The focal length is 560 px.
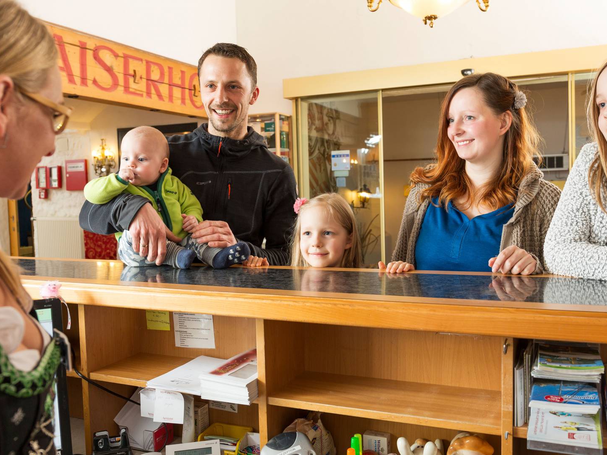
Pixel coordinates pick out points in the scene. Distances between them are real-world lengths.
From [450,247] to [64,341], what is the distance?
1344 mm

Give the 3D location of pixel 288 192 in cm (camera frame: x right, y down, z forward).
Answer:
(-6, -15, 234)

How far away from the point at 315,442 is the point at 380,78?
5.15m

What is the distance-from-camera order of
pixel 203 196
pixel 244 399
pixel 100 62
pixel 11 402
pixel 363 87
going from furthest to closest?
pixel 363 87, pixel 100 62, pixel 203 196, pixel 244 399, pixel 11 402

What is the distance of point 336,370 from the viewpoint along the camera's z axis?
4.83 feet

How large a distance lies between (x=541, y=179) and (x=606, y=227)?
538 millimetres

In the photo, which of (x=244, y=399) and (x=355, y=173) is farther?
(x=355, y=173)

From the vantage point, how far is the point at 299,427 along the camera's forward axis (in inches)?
54.5

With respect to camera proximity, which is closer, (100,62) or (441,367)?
(441,367)

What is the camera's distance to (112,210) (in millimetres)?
1939

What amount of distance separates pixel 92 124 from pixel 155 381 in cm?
880

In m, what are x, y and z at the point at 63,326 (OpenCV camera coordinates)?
(-0.73, 0.30, 1.74)

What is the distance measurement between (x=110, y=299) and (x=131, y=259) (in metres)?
0.48

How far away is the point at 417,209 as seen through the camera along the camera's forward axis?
2.03m

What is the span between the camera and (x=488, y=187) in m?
1.93

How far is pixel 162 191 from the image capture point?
2.11 metres

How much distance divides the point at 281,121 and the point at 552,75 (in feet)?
9.53

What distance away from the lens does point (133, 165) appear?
2.10 metres

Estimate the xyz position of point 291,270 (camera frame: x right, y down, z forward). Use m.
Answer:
(-0.03, 0.13, 1.71)

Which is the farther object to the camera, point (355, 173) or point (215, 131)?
point (355, 173)

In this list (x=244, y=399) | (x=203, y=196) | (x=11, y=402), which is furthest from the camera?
(x=203, y=196)

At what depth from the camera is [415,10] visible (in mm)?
3300

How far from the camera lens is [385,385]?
137 centimetres
